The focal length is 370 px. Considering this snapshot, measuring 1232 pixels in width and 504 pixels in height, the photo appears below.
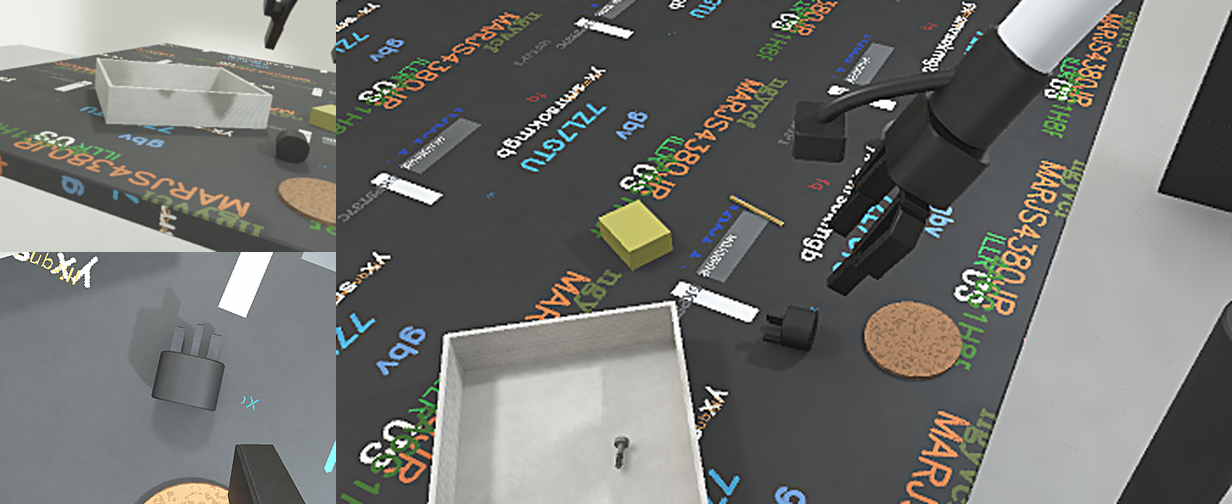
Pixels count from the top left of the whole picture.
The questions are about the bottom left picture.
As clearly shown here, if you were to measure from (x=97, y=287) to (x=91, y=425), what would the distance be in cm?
8.8

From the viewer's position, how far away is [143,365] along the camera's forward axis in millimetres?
229

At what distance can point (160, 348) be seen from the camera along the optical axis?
229 mm

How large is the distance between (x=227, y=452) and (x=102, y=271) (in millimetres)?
139

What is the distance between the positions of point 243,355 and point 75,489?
0.438 ft

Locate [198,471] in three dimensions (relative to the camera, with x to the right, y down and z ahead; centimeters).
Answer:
(1.9, 5.7, 22.4)

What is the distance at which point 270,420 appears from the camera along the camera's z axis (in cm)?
22.4

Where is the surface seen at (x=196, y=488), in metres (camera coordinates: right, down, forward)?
(0.017, 0.066, 0.220)

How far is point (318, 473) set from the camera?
222 millimetres

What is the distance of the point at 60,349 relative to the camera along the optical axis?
23.1cm

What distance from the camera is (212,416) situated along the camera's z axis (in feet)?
0.740

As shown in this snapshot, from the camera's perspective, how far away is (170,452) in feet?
0.740

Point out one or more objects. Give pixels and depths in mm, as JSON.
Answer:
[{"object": "charger", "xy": [189, 372], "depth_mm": 194}]

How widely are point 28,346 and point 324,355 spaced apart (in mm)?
185

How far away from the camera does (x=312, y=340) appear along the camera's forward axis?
0.226m
